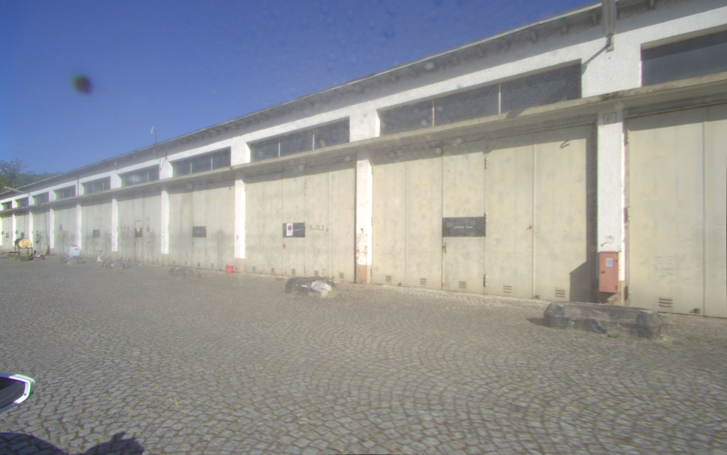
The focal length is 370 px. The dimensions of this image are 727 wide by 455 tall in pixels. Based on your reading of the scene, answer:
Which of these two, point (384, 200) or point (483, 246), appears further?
point (384, 200)

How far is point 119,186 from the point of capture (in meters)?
21.3

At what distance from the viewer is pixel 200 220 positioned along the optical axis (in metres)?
16.3

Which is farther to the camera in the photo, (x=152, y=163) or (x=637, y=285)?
(x=152, y=163)

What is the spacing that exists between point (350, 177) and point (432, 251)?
11.2 ft

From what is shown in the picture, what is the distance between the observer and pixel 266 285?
10.8 meters

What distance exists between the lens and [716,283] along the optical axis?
636cm

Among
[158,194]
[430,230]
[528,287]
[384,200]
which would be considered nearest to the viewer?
[528,287]

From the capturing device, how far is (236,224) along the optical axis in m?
14.4

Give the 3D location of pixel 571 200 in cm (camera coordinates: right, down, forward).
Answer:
(431, -68, 771)

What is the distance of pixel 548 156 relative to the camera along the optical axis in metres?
7.95

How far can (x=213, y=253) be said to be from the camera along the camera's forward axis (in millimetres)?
15549

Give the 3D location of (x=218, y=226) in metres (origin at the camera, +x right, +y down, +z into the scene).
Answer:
(-6.01, -0.30, 15.38)

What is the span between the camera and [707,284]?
6.43 m

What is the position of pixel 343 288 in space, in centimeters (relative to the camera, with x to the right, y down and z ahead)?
(-56, 141, 1013)

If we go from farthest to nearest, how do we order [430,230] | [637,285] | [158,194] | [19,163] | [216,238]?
[19,163] > [158,194] > [216,238] > [430,230] > [637,285]

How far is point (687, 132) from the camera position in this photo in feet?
21.6

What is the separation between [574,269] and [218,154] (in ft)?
44.8

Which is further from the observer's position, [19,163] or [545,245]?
[19,163]

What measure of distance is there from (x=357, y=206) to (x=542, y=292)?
533 centimetres

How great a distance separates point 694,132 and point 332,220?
28.2ft

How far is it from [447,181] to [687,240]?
4.75m

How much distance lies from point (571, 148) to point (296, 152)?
8.49 metres
